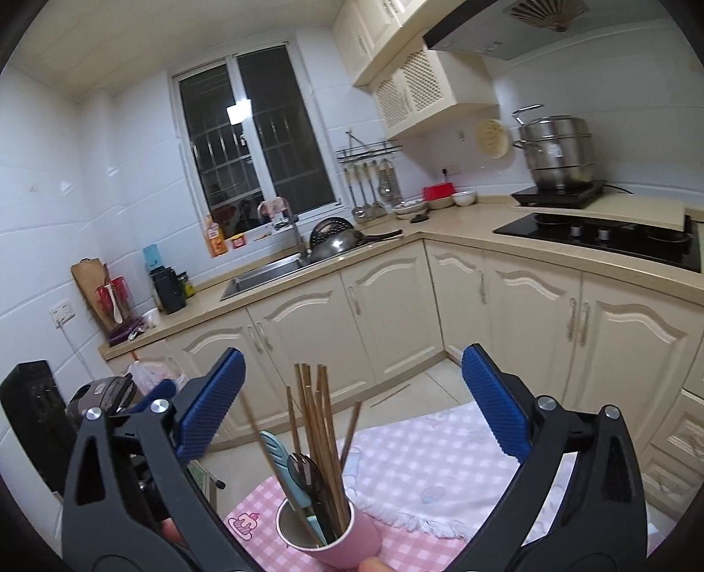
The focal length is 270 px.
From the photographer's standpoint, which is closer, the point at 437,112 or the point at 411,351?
the point at 437,112

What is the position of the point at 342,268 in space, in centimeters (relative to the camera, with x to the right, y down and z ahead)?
(-4.9, -1.1, 116.6)

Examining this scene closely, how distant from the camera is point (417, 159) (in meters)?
1.770

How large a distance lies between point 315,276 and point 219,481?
1.127 metres

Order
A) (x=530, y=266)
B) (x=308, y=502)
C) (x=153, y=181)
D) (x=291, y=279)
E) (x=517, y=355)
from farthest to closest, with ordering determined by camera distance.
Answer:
1. (x=153, y=181)
2. (x=291, y=279)
3. (x=517, y=355)
4. (x=530, y=266)
5. (x=308, y=502)

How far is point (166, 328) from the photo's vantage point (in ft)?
3.156

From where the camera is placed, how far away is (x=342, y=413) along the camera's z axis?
1297mm

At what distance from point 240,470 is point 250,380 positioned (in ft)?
1.696

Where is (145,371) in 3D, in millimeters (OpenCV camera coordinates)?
(-937, 450, 890)

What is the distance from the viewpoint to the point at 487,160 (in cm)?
131.8

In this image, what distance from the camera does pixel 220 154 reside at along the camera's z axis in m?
1.464

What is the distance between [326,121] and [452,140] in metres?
0.809

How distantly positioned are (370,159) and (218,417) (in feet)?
5.834

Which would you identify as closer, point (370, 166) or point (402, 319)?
point (402, 319)

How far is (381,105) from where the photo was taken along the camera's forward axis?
1.549 meters

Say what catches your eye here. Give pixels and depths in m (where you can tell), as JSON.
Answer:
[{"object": "pink cup", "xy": [339, 534]}, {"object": "checked cloth", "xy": [440, 462], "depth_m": 0.287}, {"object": "pale blue utensil", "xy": [280, 467], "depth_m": 0.204}, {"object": "dark spoon", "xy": [306, 468], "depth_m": 0.193}]

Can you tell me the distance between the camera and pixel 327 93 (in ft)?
4.947

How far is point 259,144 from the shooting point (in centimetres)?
153.0
